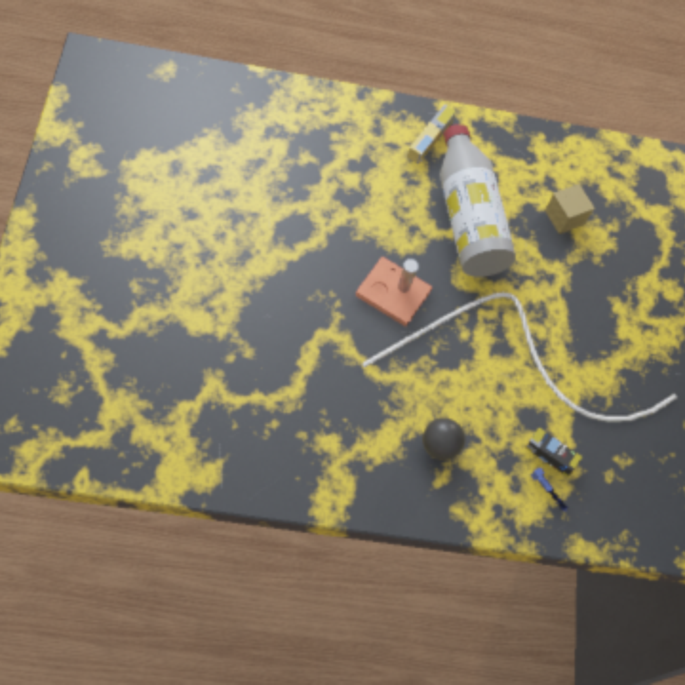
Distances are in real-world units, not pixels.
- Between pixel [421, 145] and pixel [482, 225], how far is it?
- 14.4 centimetres
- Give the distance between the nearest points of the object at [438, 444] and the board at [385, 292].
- 11.7 centimetres
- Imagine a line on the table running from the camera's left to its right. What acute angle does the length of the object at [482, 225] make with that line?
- 81 deg
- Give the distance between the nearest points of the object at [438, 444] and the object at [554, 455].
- 6.8 centimetres
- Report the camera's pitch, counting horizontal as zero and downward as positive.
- 64 deg
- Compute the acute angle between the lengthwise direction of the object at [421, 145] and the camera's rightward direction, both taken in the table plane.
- 56 deg
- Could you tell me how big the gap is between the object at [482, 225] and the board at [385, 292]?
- 3.8 centimetres
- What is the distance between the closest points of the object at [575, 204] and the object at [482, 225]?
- 6.4 centimetres
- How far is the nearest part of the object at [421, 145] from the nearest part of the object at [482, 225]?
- 0.9 centimetres
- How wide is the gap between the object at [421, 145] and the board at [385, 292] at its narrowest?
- 13.9 centimetres
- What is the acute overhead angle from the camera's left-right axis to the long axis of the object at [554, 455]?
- 36 deg
